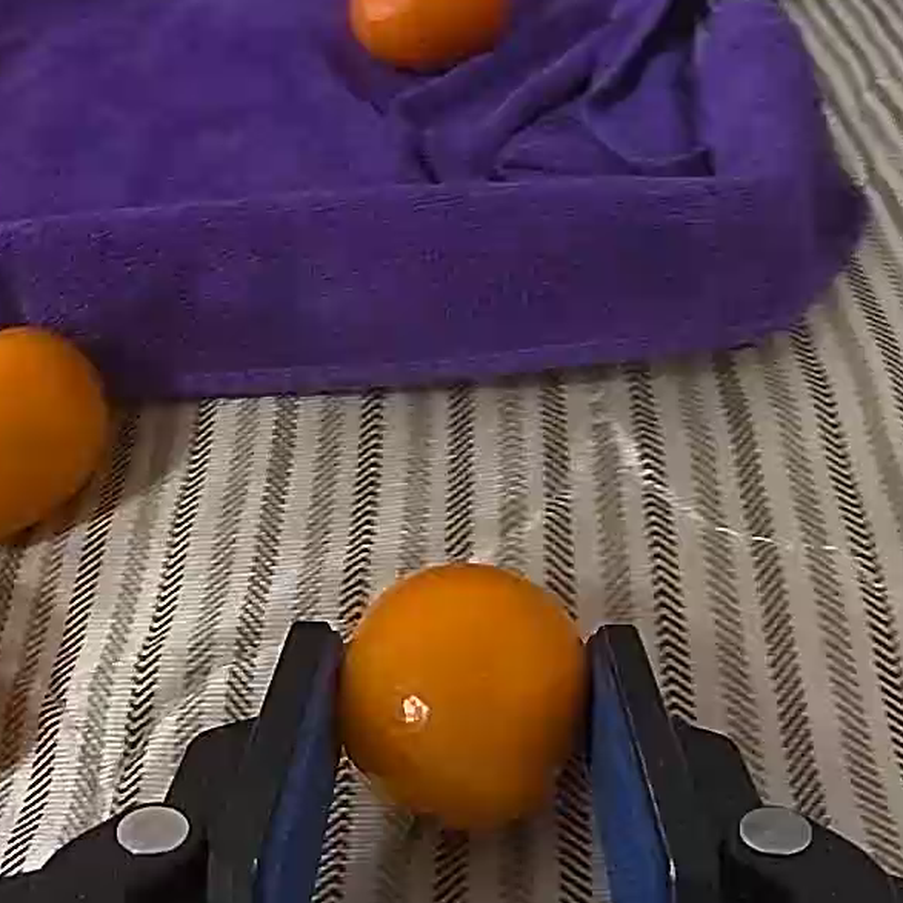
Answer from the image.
What gripper opening do I need for the large orange at pixel (465,679), in centimeters? Tell me briefly.
Answer: Something like 2.8 cm.
Tell me the distance from the camera to the purple towel. In centimeters, please. Tell me briefly.
Answer: Maybe 22.1 cm.
